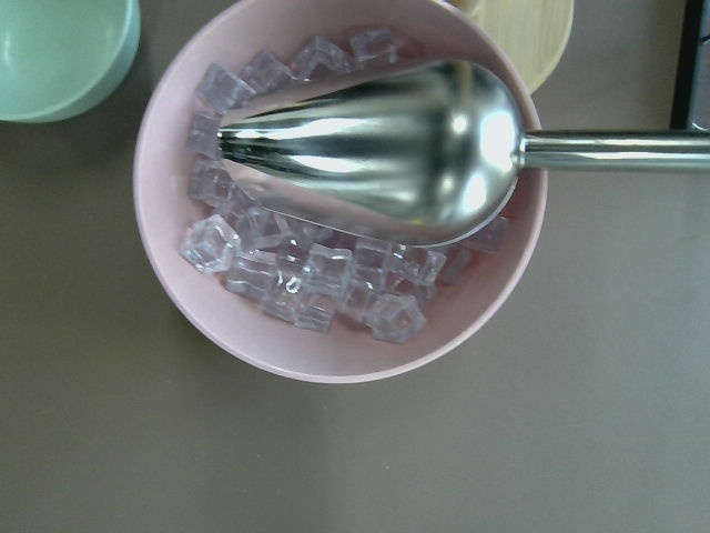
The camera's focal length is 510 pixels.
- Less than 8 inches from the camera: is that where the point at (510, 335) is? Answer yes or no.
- No
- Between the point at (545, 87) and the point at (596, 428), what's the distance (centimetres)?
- 23.1 centimetres
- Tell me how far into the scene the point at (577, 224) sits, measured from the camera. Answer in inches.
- 13.5 inches
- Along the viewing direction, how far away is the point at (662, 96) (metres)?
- 0.343 metres
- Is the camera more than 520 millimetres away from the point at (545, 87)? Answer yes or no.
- No
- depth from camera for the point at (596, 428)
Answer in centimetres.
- 34.2 centimetres
